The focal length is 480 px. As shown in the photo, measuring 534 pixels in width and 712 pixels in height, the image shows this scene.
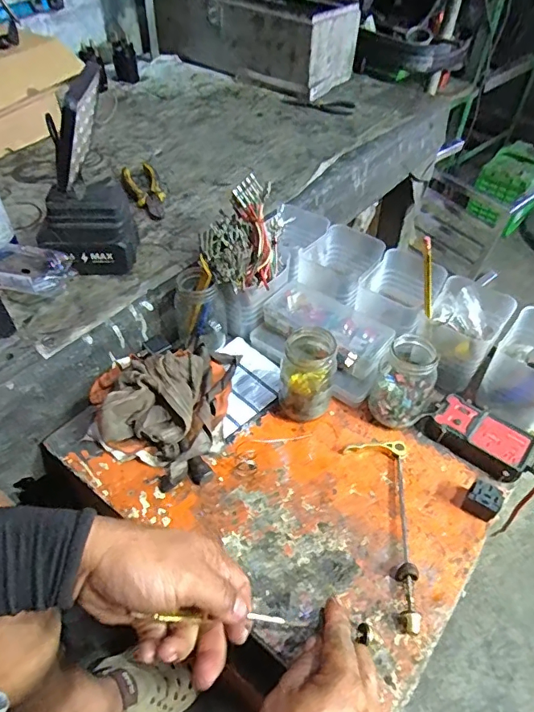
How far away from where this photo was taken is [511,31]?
184.8cm

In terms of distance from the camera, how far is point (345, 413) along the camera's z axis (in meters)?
0.581

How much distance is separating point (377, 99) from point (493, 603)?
106.2 centimetres

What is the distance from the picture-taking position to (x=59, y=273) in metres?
0.569

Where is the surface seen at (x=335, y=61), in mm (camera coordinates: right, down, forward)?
(150, -642, 1069)

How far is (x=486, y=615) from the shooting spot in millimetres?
868

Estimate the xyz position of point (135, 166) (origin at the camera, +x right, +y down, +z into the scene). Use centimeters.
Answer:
(-22.3, -31.9, 82.4)

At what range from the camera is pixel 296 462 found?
0.529 m

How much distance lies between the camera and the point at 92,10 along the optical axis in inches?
41.22

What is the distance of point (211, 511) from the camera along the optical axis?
0.492m

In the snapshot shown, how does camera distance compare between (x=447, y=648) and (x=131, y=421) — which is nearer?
(x=131, y=421)

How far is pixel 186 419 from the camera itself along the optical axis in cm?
51.5

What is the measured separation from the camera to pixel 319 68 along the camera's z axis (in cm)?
103.3

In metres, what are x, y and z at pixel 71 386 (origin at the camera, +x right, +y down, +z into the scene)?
(-0.225, 0.036, 0.553)

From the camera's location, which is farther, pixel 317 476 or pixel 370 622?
pixel 317 476

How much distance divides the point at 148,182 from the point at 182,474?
19.80 inches

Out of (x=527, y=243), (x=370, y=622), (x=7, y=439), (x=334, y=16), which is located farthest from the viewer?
(x=527, y=243)

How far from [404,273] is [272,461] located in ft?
1.083

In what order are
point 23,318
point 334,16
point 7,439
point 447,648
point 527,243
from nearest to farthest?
point 7,439 < point 23,318 < point 447,648 < point 334,16 < point 527,243

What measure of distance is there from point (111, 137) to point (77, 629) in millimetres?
883

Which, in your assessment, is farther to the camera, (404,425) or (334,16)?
(334,16)

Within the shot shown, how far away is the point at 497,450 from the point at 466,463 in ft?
0.113

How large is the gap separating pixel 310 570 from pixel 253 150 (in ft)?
2.385
